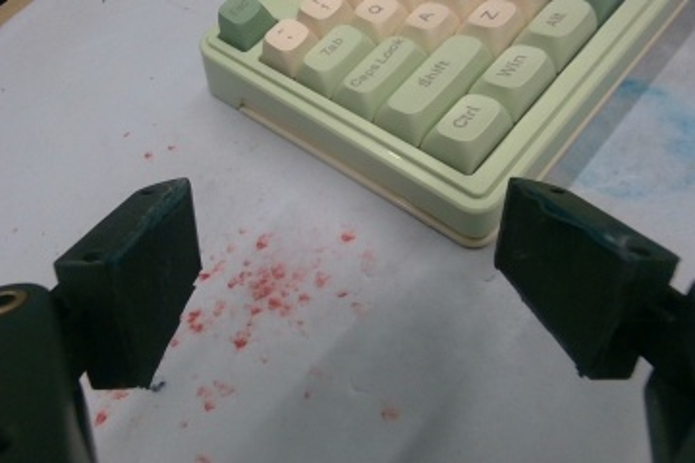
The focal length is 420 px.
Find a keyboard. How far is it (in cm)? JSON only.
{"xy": [439, 93], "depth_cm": 12.7}
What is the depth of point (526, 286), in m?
0.09
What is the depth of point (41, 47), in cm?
27.6
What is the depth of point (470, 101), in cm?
12.4
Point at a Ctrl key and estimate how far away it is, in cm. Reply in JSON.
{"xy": [472, 128], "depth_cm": 11.9}
